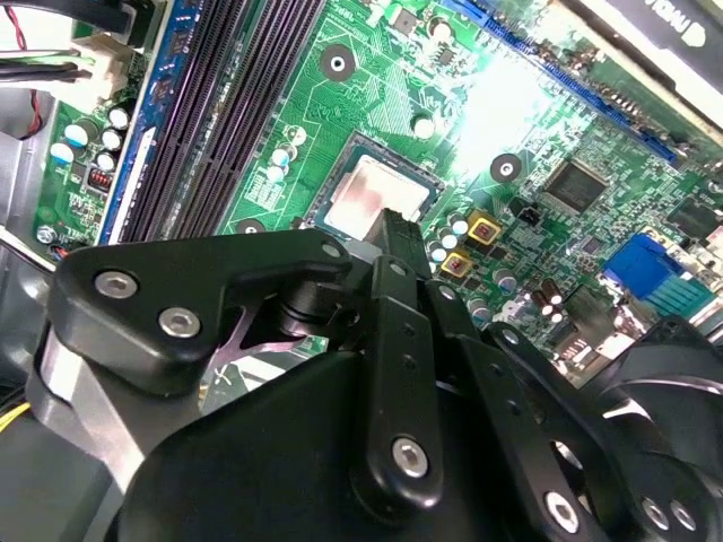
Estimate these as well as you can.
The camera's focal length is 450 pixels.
How far does the camera sit from the spot at (655, 140) (cm)? Answer in JSON. Answer: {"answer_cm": 15.8}
Is the spot at (639, 487) at less than 5.6 cm from the camera? Answer in JSON. Answer: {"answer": false}
How far is the spot at (639, 487) from the spot at (634, 282) (cm)? Answer in JSON. Answer: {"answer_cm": 11.6}
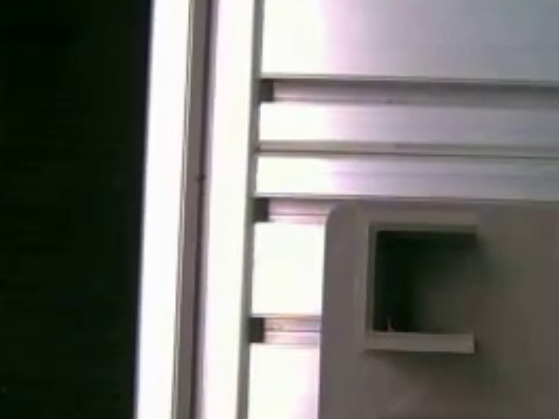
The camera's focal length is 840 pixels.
How far does the camera sit from the spot at (555, 373) (cm)? Answer in JSON. Answer: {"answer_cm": 25.2}
Is the spot at (333, 134) at less than 50 cm from the camera? Answer in JSON. Answer: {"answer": true}
How far is the spot at (488, 282) from the spot at (85, 96) (cm)? Answer in JSON. Answer: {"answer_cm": 102.8}
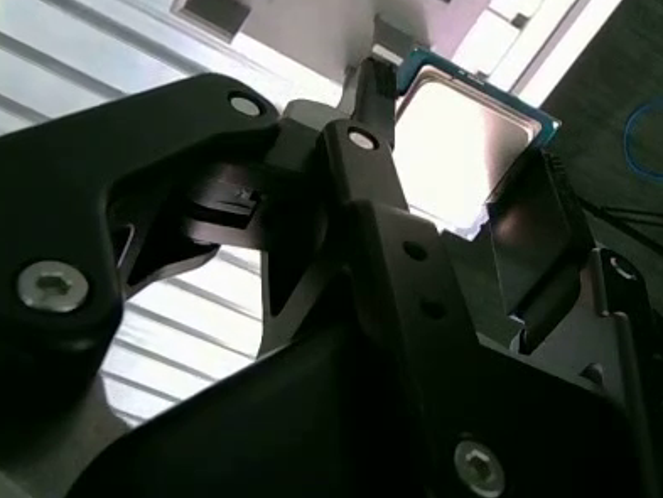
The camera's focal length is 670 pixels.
How far does the camera sit from the spot at (582, 97) (cm)? Answer in JSON. Answer: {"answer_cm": 124.7}
Is the spot at (198, 146) at less than 12 cm from the camera? Answer in JSON. Answer: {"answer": true}
How far is the spot at (302, 169) from the spot at (115, 375) (cm)? Answer in JSON. Answer: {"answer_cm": 49.4}
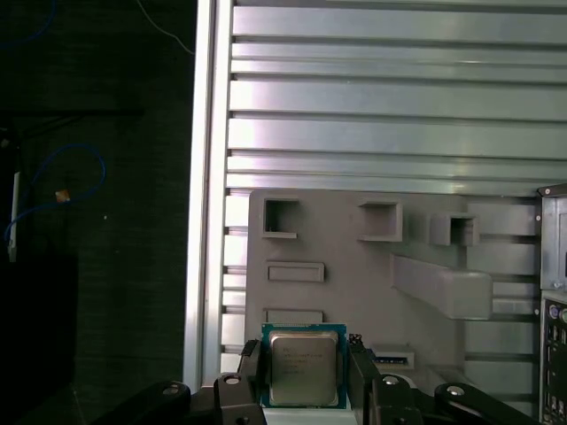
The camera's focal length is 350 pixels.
How far does the camera sit from the spot at (183, 168) (cm)? Answer in JSON. Answer: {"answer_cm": 120.5}
Is the spot at (427, 320) at less than 80 cm from the camera? Answer in JSON. Answer: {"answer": true}
How far is the spot at (427, 320) from the spot at (120, 239) (cm)? Answer in JSON. Answer: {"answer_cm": 111.0}
